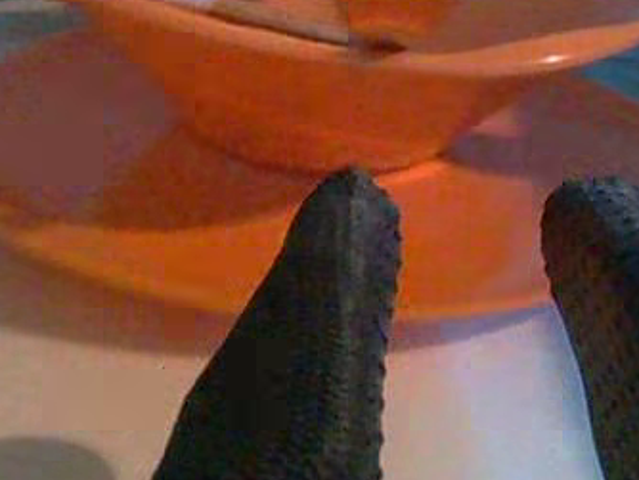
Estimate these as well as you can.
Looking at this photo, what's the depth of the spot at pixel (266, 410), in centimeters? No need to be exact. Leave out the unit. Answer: 7
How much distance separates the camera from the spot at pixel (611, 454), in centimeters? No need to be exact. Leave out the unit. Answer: 8
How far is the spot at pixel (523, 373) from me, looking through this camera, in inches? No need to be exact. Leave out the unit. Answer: 7
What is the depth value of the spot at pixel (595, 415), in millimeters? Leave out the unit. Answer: 82
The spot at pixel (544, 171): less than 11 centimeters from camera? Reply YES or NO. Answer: NO
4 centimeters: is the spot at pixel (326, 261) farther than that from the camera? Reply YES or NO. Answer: YES
